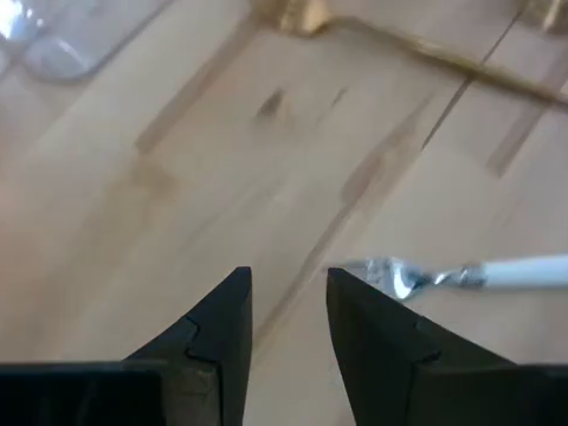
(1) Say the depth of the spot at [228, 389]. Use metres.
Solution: Approximately 0.064 m.
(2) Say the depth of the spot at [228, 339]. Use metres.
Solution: Approximately 0.064 m.
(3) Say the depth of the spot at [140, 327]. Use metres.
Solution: Approximately 0.192 m.
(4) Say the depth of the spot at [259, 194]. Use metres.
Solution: Approximately 0.210 m.
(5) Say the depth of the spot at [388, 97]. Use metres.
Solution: Approximately 0.226 m.
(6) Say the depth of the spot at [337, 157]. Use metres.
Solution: Approximately 0.217 m.
